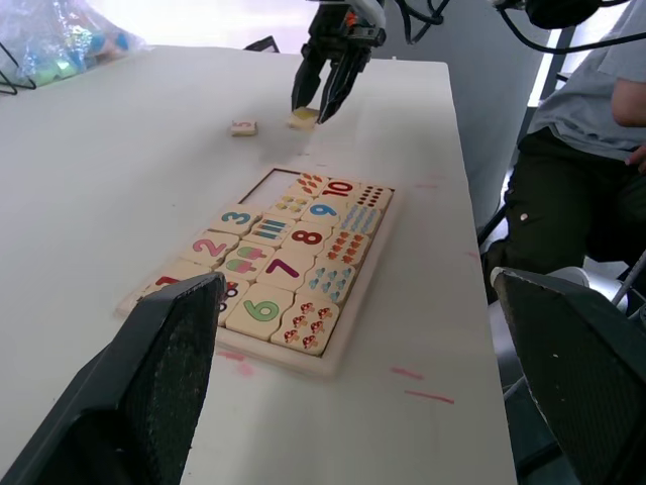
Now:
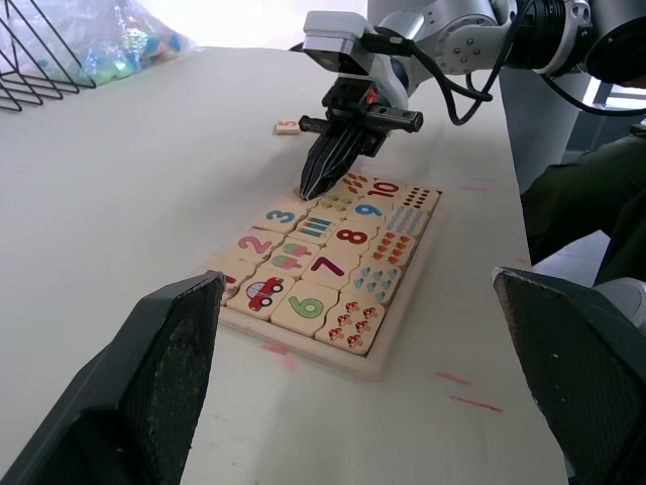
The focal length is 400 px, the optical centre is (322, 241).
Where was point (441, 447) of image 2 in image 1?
[396, 441]
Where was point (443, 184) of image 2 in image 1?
[396, 182]
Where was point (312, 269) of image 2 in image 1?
[267, 271]
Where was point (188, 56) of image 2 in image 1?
[137, 54]
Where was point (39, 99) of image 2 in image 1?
out of view
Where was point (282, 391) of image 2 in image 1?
[237, 397]
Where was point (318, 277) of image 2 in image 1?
[273, 279]
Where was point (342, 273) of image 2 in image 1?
[297, 274]
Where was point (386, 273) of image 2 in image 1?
[340, 272]
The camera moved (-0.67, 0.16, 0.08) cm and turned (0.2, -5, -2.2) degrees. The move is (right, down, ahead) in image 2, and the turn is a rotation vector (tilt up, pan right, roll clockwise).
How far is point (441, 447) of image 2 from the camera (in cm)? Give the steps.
In image 1: (396, 441)
Lens distortion: small
Corrected for the turn = (396, 441) rotated by (-0.2, 5, 2.2) degrees = (425, 450)
Shift in x = 425 - 441 = -16 px
Pixels from centre = 425 - 322 = 103 px
Depth = (focal length · move right - pixels from centre · move ahead) / shift = (400 · (-0.67) - 103 · 0.08) / (-16) = (-268 - 8.24) / (-16) = -276.24 / (-16) = 17.3 cm
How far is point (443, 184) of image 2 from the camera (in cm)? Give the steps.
In image 1: (396, 182)
Lens distortion: small
Corrected for the turn = (396, 182) rotated by (-0.2, 5, 2.2) degrees = (435, 186)
Shift in x = 435 - 443 = -8 px, too small to triangulate
Depth by eye ≈ 34.7 cm
